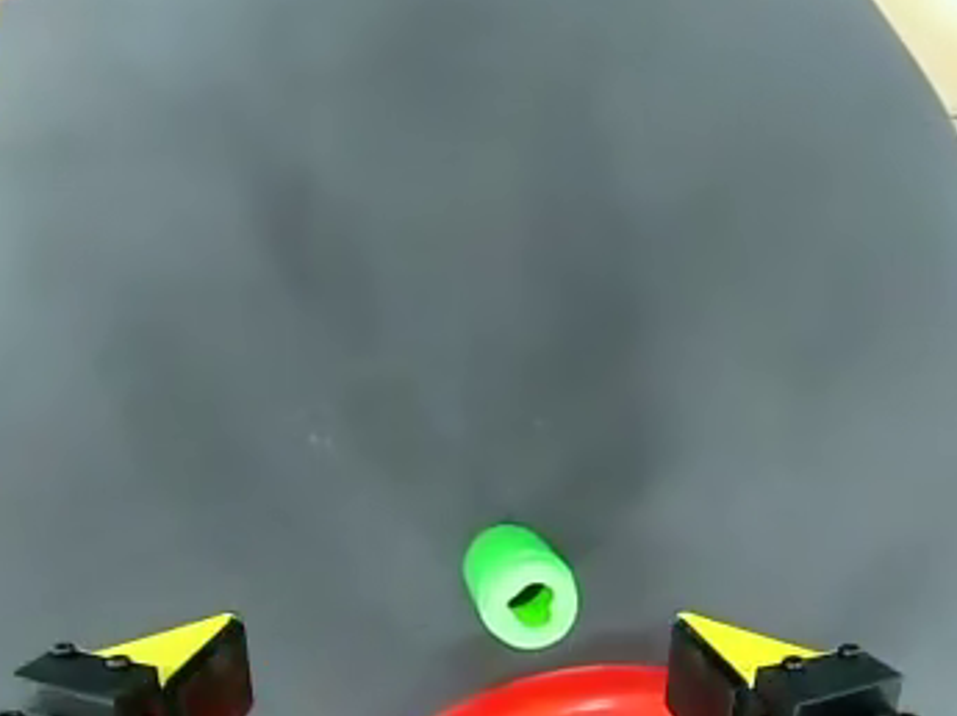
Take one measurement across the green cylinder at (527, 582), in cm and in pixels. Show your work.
Real size ~ 2.3 cm
Edges: (479, 607), (566, 563)
Size in pixels = sqrt((566 - 479)**2 + (607 - 563)**2) = 97 px
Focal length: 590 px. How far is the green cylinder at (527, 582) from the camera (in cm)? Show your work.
Distance = focal length * real size / size in pixels = 590 * 2.3 / 97 = 14.0 cm
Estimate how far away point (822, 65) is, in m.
0.207
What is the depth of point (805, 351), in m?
0.194
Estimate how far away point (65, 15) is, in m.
0.195
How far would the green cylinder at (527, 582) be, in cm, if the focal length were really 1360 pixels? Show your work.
Distance = focal length * real size / size in pixels = 1360 * 2.3 / 97 = 32.2 cm
